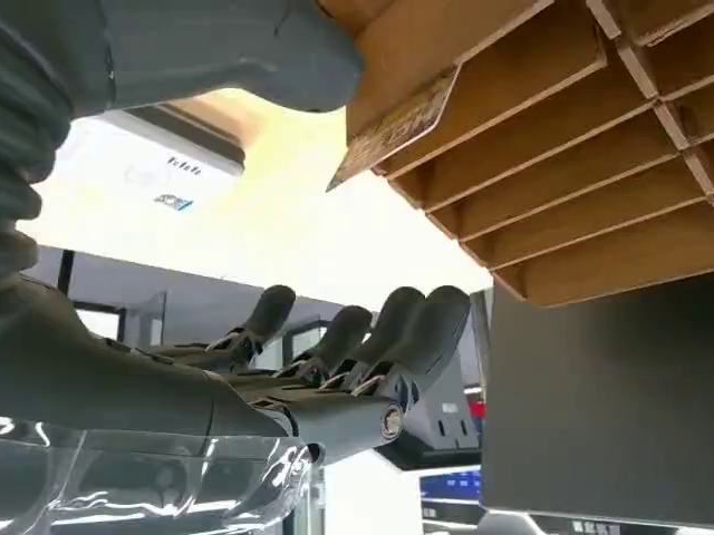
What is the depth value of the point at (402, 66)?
18.9 centimeters
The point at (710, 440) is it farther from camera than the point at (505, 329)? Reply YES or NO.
NO
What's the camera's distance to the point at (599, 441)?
23.9 centimeters
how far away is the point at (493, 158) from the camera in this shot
20.2 centimeters
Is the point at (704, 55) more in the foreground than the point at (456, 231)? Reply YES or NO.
YES
